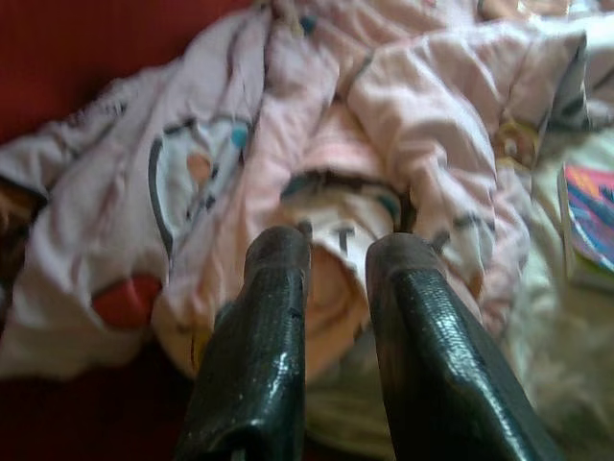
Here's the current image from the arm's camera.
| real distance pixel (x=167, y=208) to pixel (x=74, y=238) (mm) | 79 |
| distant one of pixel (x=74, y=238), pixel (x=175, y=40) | pixel (x=175, y=40) |
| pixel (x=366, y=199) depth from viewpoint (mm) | 335 |
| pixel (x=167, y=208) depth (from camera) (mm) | 356 |
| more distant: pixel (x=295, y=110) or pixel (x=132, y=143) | pixel (x=295, y=110) |
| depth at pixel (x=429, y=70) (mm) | 389 |
